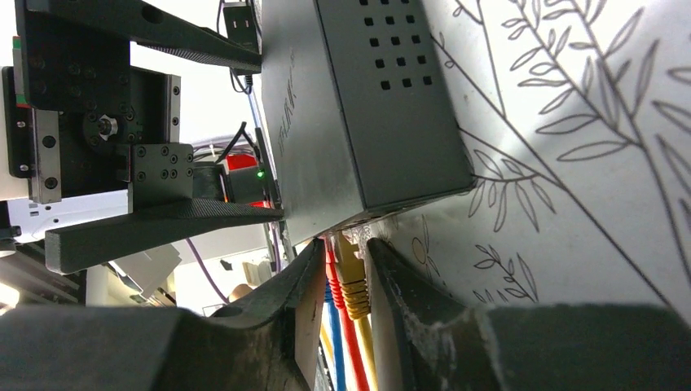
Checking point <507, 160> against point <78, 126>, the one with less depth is point <507, 160>.
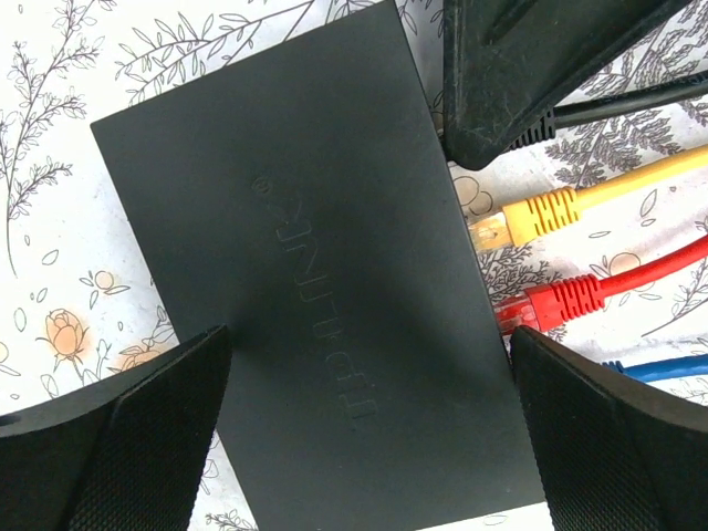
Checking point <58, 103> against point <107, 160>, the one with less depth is point <107, 160>.
